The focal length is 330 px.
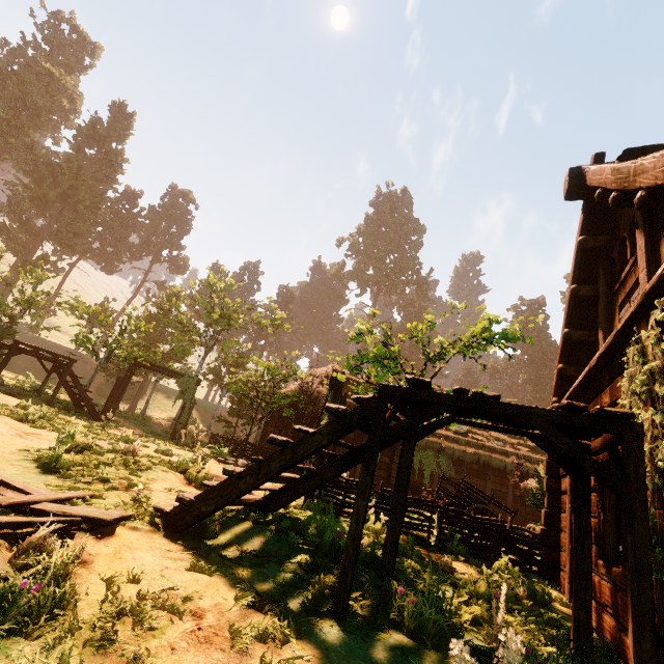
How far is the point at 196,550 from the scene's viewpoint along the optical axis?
3.62 meters

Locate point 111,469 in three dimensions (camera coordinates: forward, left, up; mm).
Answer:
(6105, 4054, -2528)

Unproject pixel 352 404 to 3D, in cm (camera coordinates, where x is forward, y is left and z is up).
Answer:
(1772, -108, -385)

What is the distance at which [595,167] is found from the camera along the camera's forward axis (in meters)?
5.76

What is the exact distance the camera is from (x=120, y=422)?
58.5 feet

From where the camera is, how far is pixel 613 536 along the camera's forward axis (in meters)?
4.66

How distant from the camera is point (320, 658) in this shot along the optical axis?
91.7 inches

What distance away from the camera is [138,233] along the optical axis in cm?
5194

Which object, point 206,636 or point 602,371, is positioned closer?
point 206,636

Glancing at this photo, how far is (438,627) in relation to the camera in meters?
2.98

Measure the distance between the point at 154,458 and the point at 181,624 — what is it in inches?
259

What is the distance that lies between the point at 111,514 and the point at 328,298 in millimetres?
66633

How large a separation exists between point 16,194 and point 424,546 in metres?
53.9

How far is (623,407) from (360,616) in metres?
3.90

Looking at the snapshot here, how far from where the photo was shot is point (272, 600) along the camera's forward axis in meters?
2.97

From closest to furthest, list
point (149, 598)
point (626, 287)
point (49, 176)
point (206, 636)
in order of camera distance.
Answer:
point (206, 636)
point (149, 598)
point (626, 287)
point (49, 176)

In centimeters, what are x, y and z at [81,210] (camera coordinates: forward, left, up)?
(4391, 3314, 1612)

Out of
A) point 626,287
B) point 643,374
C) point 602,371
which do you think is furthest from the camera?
point 626,287

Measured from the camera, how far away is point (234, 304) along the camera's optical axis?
934 inches

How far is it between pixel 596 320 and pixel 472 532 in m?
5.43

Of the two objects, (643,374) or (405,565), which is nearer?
(643,374)

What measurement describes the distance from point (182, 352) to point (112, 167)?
3315 cm

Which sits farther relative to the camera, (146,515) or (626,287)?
(626,287)
